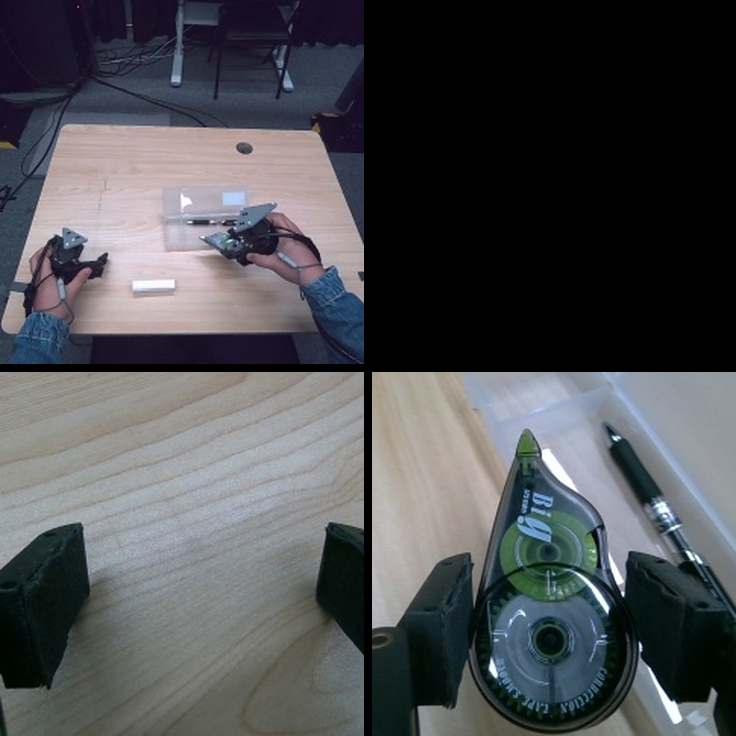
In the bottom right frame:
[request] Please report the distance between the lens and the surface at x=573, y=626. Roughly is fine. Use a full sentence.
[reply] The estimated depth of the surface at x=573, y=626 from the camera is 3in.
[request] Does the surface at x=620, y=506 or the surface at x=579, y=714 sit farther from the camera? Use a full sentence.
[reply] When the surface at x=620, y=506 and the surface at x=579, y=714 are compared by camera distance, the farther is the surface at x=620, y=506.
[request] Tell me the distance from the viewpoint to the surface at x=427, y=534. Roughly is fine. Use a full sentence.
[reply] The distance from the camera to the surface at x=427, y=534 comes out to 6in.
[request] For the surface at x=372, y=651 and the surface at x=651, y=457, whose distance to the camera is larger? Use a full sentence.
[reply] Between the surface at x=372, y=651 and the surface at x=651, y=457, the greater distance from the camera belongs to the surface at x=651, y=457.
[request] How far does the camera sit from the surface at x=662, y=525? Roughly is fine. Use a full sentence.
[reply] The z-distance from the camera to the surface at x=662, y=525 is 7in.
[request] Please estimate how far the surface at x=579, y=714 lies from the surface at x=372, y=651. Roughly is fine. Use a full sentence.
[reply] The real-world distance between the surface at x=579, y=714 and the surface at x=372, y=651 is approximately 2in.
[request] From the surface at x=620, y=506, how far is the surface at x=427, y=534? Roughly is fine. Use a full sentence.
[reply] The straight-line distance between the surface at x=620, y=506 and the surface at x=427, y=534 is 4in.
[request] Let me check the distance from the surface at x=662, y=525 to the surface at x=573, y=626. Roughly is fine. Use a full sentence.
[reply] As the crow flies, the surface at x=662, y=525 to the surface at x=573, y=626 is 4in.
